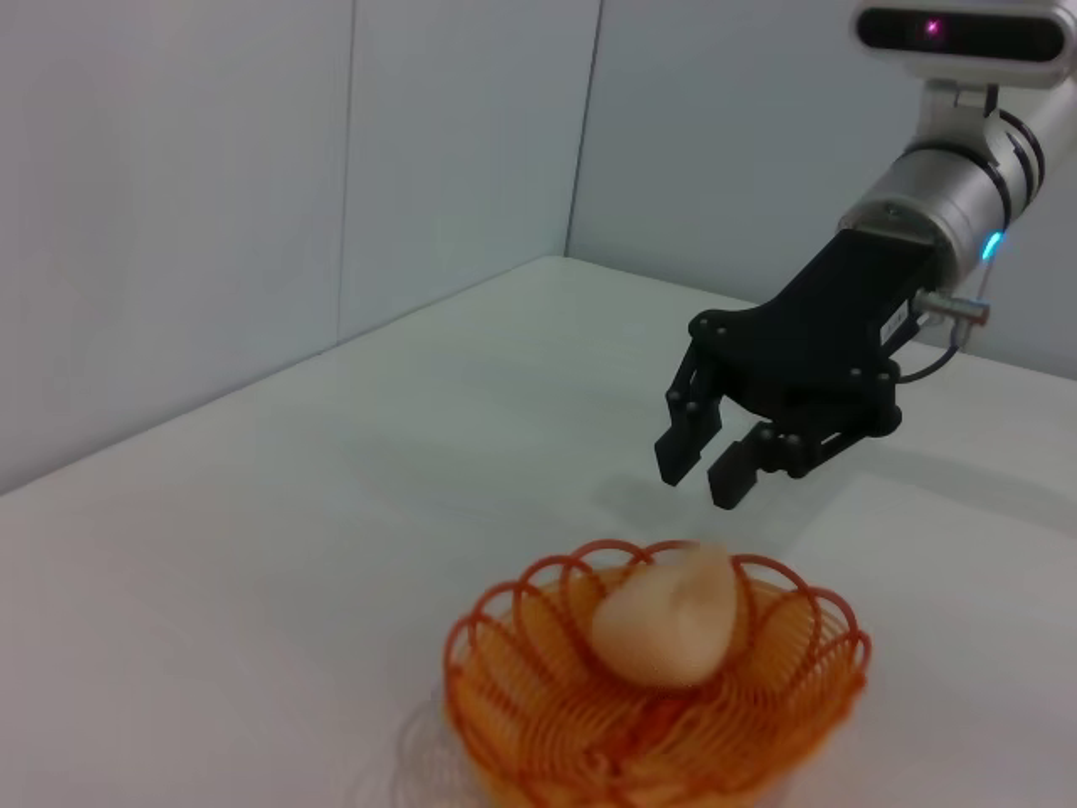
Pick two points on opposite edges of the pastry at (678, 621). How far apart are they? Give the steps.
Physical size ≈ 4.7 cm
Edge pixels: (635, 572), (718, 667)
Size in pixels = √((718 - 635)² + (667 - 572)²) = 126 px
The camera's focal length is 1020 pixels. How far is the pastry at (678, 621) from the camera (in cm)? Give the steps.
Distance = focal length × physical size / size in pixels = 1020 × 4.7 / 126 = 38.0 cm
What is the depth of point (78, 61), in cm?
42.2
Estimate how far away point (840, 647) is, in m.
0.405
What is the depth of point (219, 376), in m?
0.565
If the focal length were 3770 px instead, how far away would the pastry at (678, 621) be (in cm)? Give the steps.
Distance = focal length × physical size / size in pixels = 3770 × 4.7 / 126 = 140.6 cm
